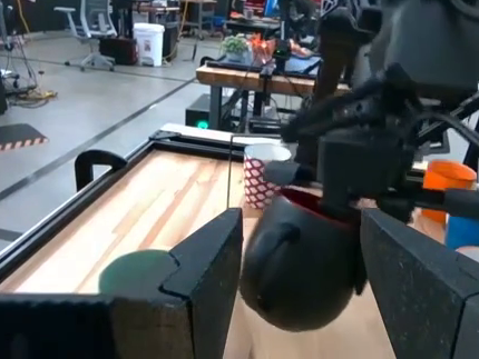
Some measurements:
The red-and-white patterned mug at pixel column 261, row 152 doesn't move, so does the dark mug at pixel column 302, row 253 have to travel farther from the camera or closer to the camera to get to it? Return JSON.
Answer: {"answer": "farther"}
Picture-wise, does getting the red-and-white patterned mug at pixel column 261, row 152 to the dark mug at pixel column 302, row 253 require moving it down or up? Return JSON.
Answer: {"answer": "down"}
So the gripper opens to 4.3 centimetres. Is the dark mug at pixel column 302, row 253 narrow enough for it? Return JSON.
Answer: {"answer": false}
